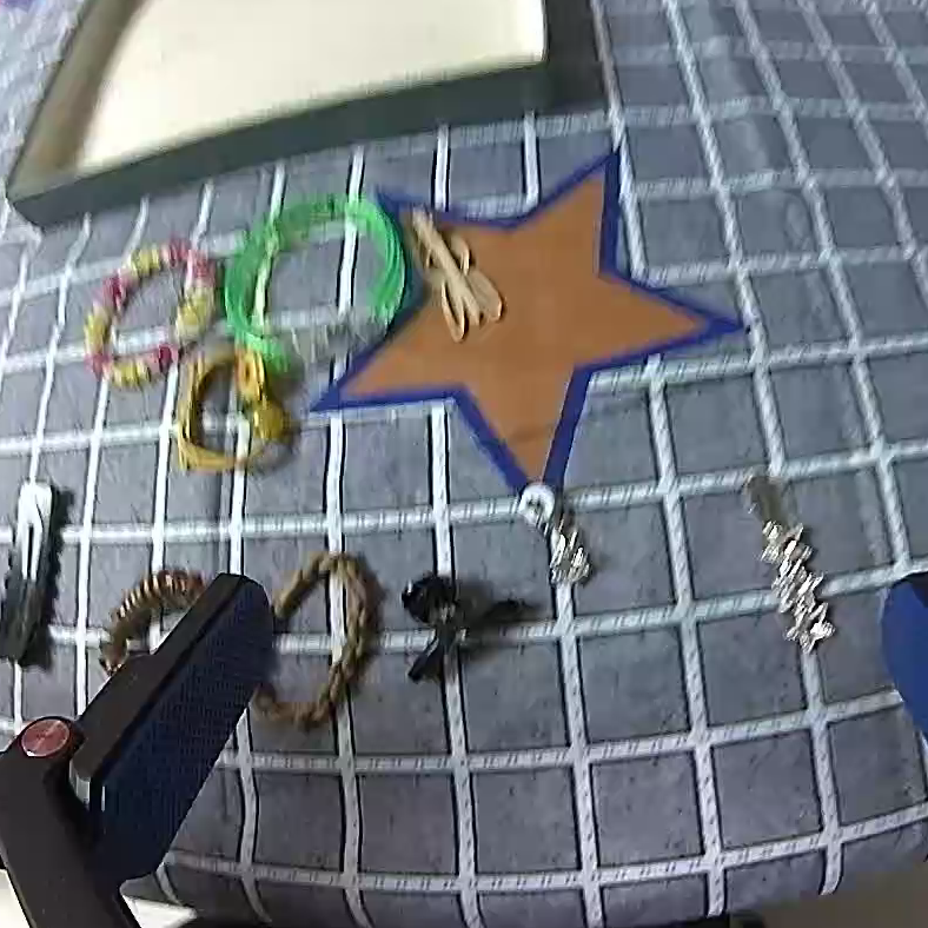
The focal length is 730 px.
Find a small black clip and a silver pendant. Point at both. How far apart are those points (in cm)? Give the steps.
Small black clip: at (438, 600), depth ≈ 22.9 cm
Silver pendant: at (569, 568), depth ≈ 23.7 cm
Gap in the image plane ≈ 4.4 cm
Depth gap = 23.7 − 22.9 = 0.8 cm
Total distance = √(gap in the image plane² + depth gap²) = √(4.4² + 0.8²) = 4.5 cm
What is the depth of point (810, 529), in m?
0.24
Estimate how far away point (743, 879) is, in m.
0.19
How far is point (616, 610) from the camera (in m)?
0.23
